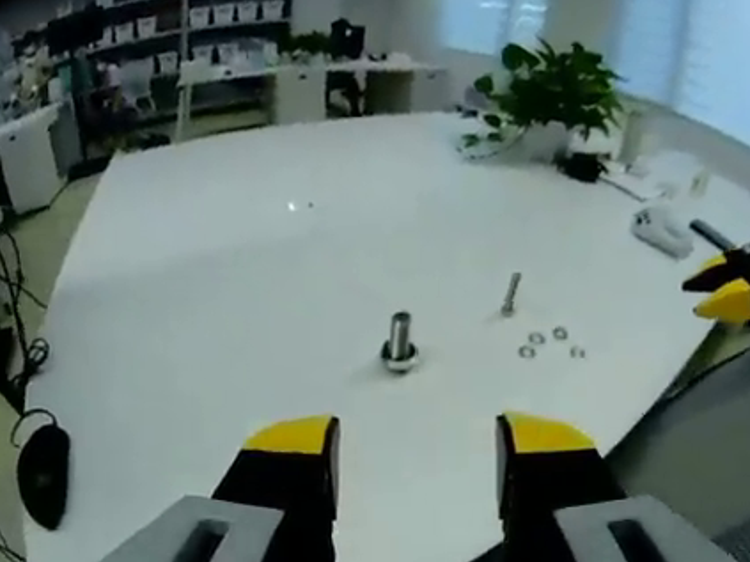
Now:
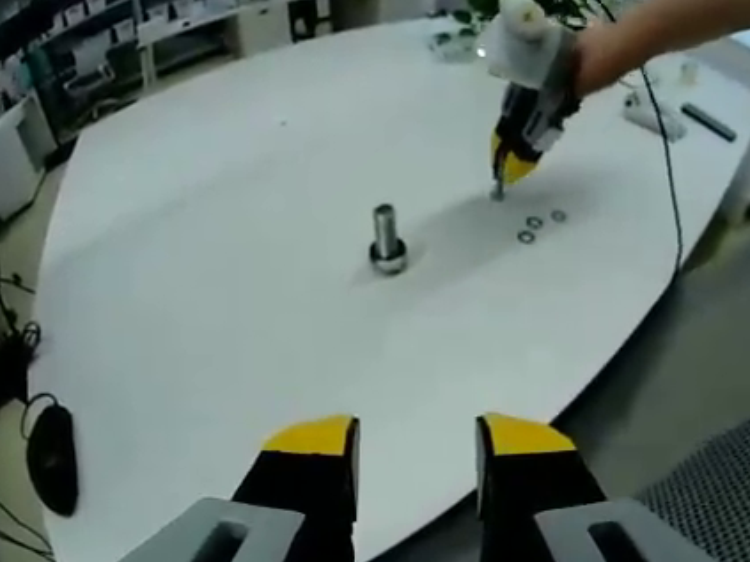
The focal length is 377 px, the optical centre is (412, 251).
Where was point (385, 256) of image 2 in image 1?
[396, 356]
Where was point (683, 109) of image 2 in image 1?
[692, 225]
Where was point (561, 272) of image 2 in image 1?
[556, 387]
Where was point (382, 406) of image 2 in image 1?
[377, 493]
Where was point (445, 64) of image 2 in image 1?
[470, 167]
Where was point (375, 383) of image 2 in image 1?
[373, 471]
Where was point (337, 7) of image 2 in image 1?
[373, 85]
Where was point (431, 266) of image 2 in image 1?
[439, 371]
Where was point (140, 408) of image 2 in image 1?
[143, 452]
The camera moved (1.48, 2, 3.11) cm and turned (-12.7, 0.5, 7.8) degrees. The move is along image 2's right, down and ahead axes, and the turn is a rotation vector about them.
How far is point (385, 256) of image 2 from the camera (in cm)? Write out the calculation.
In image 1: (396, 356)
Lens distortion: small
Without the rotation = (396, 356) rotated by (12.7, -0.5, -7.8) degrees = (402, 271)
Parallax in x = 402 - 385 = 17 px
Pixels from centre = 402 - 412 = -10 px
Depth = (focal length * move right - pixels from centre * move ahead) / parallax = (377 * 1.48 - (-10) * 3.11) / 17 = (557.96 - (-31.1)) / 17 = 589.06 / 17 = 34.7 cm
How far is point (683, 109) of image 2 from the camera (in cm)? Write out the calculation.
In image 1: (692, 225)
Lens distortion: too large to triangulate
Estimated depth ~ 69.9 cm
